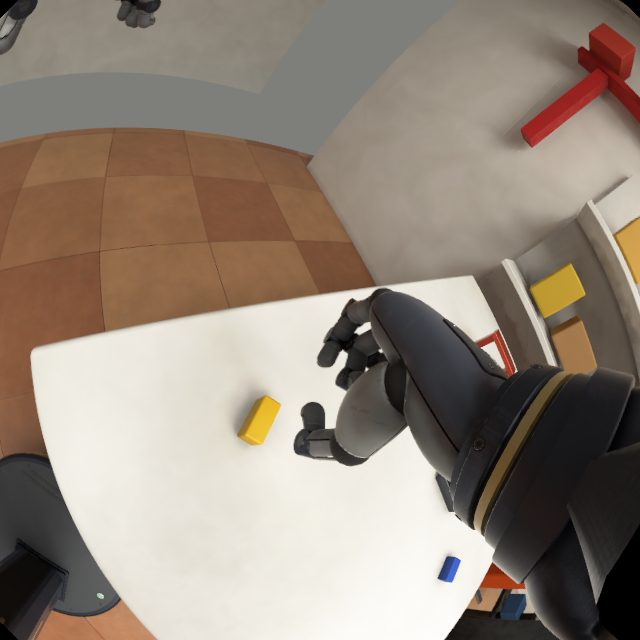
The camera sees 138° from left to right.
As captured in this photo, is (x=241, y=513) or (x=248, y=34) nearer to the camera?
(x=241, y=513)

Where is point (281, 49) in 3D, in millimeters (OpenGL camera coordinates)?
(-517, 3634, -2200)

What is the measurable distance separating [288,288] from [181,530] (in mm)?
1364

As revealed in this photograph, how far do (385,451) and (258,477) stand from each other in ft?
0.719

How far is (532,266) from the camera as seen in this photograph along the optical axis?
111.2cm

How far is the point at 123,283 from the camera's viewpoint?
95.2 cm

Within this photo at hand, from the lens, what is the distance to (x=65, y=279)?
30.53 inches

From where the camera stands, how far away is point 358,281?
1.905 metres

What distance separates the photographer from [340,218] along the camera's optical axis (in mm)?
2156

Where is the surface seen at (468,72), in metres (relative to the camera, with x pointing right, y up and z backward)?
(1.007, 1.679, -1.024)

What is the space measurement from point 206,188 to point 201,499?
1745 mm

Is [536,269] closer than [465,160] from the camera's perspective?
Yes

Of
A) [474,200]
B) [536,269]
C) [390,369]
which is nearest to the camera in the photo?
[390,369]

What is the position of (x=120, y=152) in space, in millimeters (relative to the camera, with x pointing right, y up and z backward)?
(-1348, 1132, -1174)

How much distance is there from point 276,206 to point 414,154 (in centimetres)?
106.7

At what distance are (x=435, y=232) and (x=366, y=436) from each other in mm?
1771

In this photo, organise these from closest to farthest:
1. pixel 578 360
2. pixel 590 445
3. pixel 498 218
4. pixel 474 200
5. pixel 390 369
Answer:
1. pixel 590 445
2. pixel 390 369
3. pixel 578 360
4. pixel 498 218
5. pixel 474 200

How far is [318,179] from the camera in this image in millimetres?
2250

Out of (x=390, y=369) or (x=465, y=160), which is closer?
(x=390, y=369)

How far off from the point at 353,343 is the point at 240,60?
4093 mm

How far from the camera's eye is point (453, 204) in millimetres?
1438

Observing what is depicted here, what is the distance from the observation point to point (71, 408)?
0.595ft

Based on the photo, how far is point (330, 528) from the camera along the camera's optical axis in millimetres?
281
